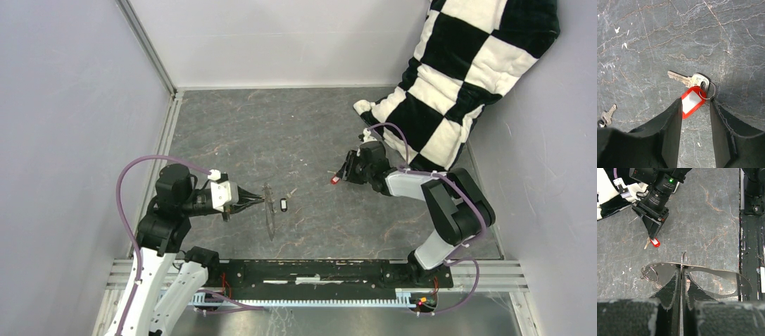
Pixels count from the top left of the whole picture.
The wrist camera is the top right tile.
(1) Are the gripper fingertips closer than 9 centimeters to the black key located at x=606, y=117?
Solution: no
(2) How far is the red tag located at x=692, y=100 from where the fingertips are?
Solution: approx. 0.8 centimeters
